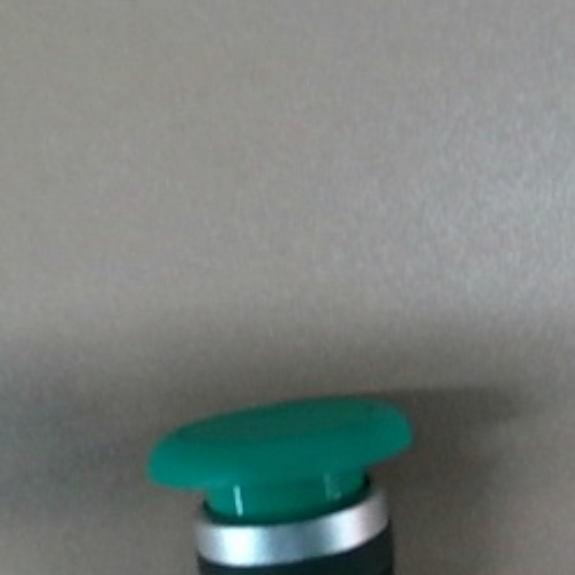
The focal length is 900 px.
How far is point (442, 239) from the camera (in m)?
0.147
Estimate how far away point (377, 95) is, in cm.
14.5
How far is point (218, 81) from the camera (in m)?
0.145
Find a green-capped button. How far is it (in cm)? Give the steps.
Pixel: (280, 463)
Endpoints: (159, 483), (410, 441)
Size in the image = sqrt((410 - 159)^2 + (483 - 441)^2) = 254 px
True size ≈ 3.6 cm
Distance = focal length * true size / size in the image = 900 * 3.6 / 254 = 12.8 cm
